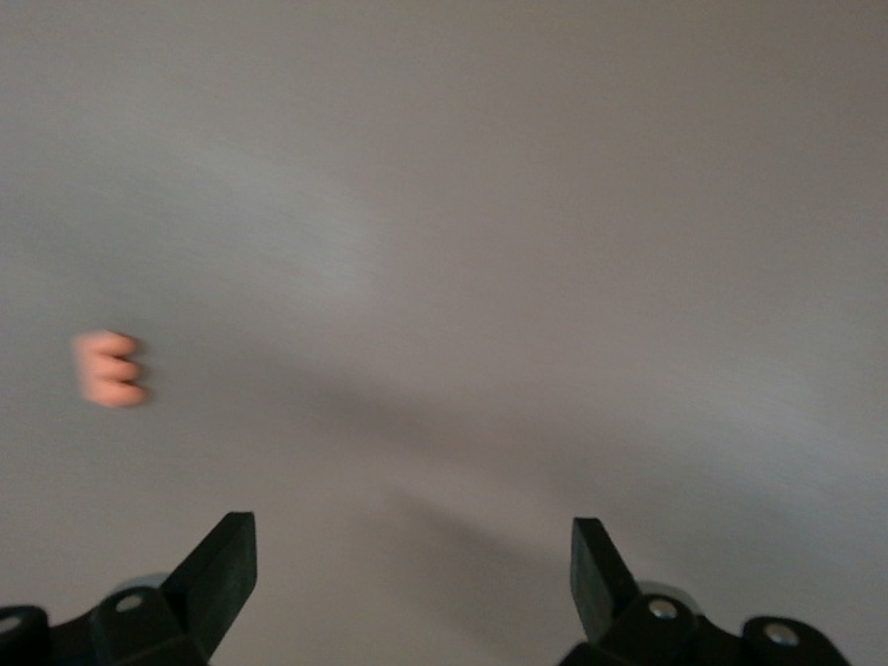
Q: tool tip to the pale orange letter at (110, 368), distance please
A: 17.3 cm.
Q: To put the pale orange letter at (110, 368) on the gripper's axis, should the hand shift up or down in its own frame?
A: Up.
